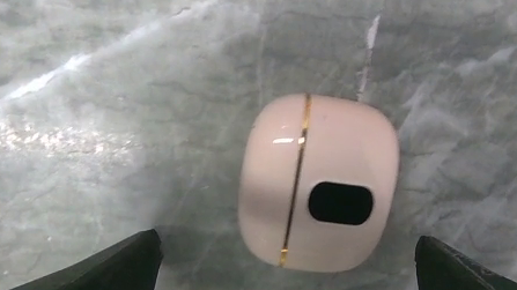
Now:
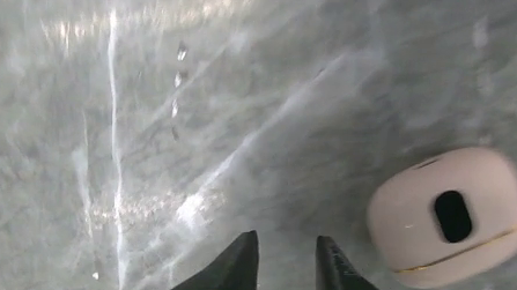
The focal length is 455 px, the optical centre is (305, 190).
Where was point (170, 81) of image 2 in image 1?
out of view
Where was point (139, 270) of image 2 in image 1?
out of view
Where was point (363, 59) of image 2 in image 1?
[236, 14]
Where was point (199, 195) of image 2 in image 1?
out of view
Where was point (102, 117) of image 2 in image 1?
out of view
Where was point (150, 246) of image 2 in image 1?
out of view
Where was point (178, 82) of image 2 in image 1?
out of view
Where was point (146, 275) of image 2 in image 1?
out of view
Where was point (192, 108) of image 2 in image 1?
out of view
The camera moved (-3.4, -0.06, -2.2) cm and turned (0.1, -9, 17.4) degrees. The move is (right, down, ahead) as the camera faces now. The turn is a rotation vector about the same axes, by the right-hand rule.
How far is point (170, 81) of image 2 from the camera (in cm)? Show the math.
Same point in image 1: out of view, so can't triangulate
Depth by eye: about 15.6 cm
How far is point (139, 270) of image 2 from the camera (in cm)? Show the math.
Same point in image 1: out of view, so can't triangulate
Depth by eye: about 18.0 cm
